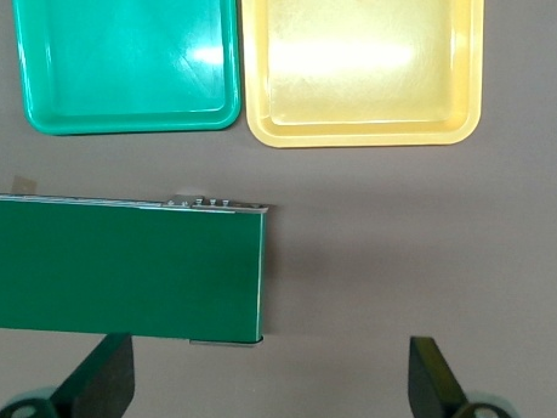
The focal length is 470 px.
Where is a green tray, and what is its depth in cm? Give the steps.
Position in the image: (123, 4)
Endpoints: (13, 10), (235, 1)
Apparent size = sqrt((235 - 13)^2 + (10 - 1)^2) = 222 px
Physical size ≈ 25.2 cm
Depth = focal length * physical size / apparent size = 470 * 25.2 / 222 = 53.4 cm
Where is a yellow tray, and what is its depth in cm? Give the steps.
Position in the image: (358, 4)
Endpoints: (243, 15), (483, 15)
Apparent size = 483 - 243 = 240 px
Physical size ≈ 26.6 cm
Depth = focal length * physical size / apparent size = 470 * 26.6 / 240 = 52.1 cm
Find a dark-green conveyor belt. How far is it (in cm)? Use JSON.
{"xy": [85, 266], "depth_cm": 51.8}
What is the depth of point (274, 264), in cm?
58.6
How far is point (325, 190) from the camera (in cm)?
57.2
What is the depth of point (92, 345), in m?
0.607
